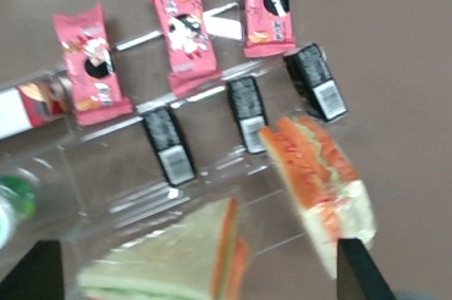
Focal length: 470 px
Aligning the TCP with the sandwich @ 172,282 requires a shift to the left.
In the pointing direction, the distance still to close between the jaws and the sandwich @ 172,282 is 16.5cm.
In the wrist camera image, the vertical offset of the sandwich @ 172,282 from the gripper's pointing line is 11.1cm down.
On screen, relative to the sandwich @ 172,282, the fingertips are higher.
